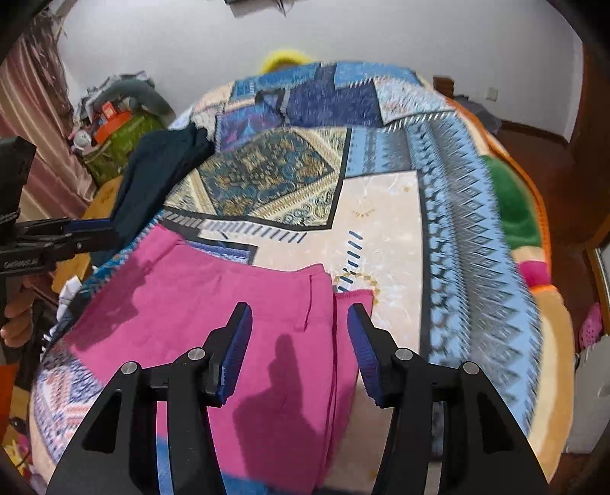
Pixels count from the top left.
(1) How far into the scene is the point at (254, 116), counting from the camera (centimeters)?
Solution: 48.9 cm
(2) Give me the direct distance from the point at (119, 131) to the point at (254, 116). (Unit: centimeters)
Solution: 124.6 cm
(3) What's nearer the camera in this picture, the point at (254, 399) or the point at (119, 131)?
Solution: the point at (254, 399)
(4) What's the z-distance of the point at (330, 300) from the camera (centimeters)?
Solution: 16.7 cm
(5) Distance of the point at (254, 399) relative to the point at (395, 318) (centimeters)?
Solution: 11.0 cm
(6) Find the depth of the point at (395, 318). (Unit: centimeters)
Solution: 15.1 cm
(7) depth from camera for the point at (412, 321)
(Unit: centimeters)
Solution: 14.2 cm
